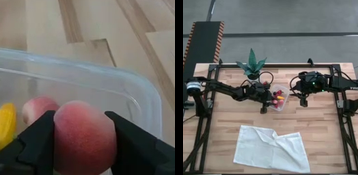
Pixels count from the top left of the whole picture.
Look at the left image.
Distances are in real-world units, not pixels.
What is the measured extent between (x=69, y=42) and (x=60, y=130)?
200mm

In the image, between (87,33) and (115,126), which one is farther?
(87,33)

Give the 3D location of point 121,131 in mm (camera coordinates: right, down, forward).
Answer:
(12, 16, 85)

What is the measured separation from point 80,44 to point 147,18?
0.099m

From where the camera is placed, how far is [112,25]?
293mm

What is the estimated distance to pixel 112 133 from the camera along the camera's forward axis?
8.8 cm

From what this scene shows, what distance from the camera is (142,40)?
275 millimetres

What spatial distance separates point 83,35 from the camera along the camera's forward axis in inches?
11.05

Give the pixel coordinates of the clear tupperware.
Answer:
(44, 61)

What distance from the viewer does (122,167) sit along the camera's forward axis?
0.271 feet

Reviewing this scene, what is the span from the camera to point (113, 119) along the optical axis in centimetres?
9.6

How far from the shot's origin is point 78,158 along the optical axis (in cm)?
8.5

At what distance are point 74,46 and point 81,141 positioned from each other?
19.7 centimetres

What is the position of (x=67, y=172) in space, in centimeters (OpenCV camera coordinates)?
(-0.8, 3.3, 8.8)

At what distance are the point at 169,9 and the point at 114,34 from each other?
9.4 centimetres

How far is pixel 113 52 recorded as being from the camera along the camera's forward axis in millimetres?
262
